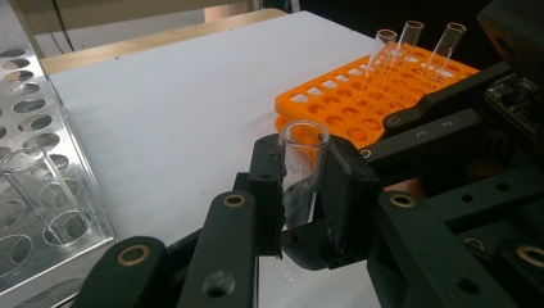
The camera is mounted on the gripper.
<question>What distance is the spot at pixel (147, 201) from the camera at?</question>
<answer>22.8 cm.</answer>
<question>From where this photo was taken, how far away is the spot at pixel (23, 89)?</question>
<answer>20.5 cm.</answer>
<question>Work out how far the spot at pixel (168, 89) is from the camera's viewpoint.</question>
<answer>34.9 cm.</answer>
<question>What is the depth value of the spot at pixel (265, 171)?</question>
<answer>8.5 cm.</answer>
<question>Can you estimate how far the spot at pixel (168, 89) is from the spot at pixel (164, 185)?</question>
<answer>15.7 cm.</answer>
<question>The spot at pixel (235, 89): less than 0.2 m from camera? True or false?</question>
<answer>False.</answer>
